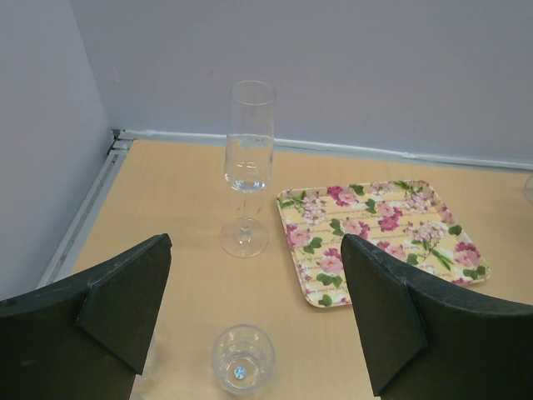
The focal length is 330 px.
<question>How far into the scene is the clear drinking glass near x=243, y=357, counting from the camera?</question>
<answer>38.3 centimetres</answer>
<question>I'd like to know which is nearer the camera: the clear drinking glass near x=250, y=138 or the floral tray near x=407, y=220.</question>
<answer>The clear drinking glass</answer>
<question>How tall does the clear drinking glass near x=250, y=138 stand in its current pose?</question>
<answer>24.7 centimetres</answer>
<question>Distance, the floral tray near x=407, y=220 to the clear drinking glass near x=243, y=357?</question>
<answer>35.1 centimetres</answer>
